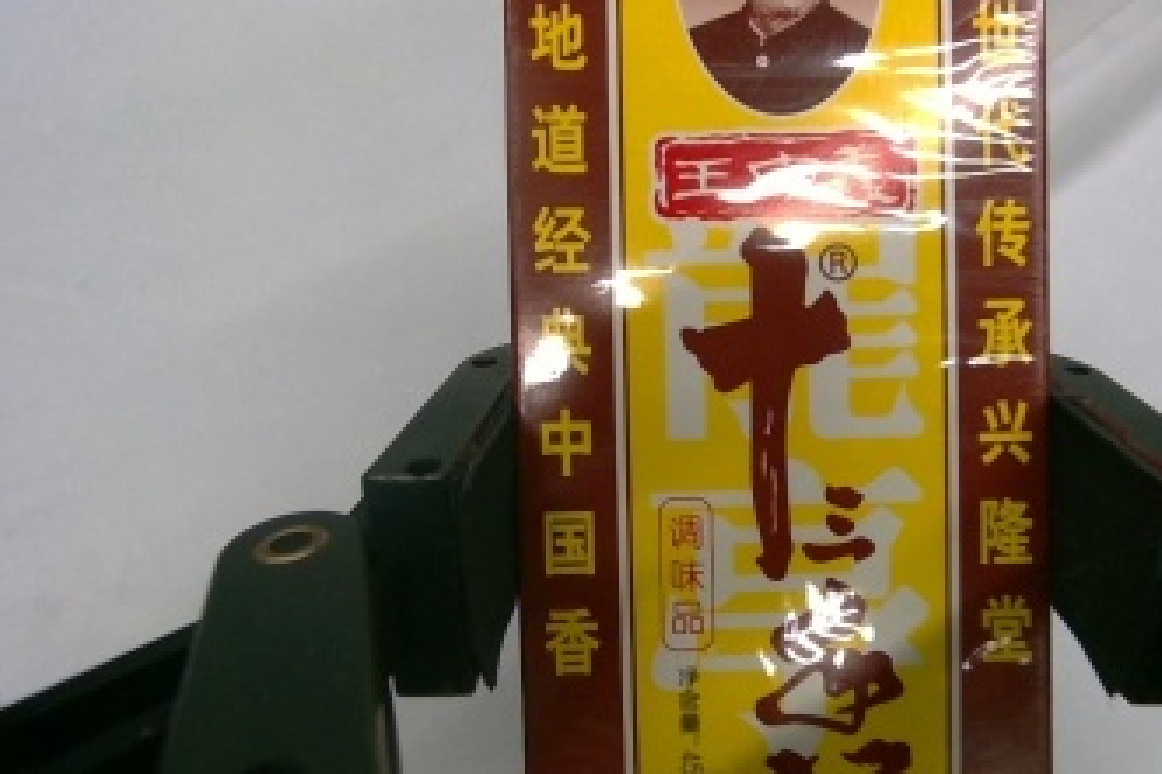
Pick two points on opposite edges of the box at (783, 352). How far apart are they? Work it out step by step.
Real size ≈ 5.8 cm
Edges: (518, 356), (1043, 350)
Size in pixels = √((1043 - 518)² + (356 - 350)²) = 525 px
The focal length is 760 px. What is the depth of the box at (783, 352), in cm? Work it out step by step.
Depth = focal length × real size / size in pixels = 760 × 5.8 / 525 = 8.4 cm
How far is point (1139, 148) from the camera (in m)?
0.22
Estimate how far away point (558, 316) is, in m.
0.08
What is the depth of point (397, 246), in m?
0.20
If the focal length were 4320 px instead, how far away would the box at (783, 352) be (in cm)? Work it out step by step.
Depth = focal length × real size / size in pixels = 4320 × 5.8 / 525 = 47.7 cm
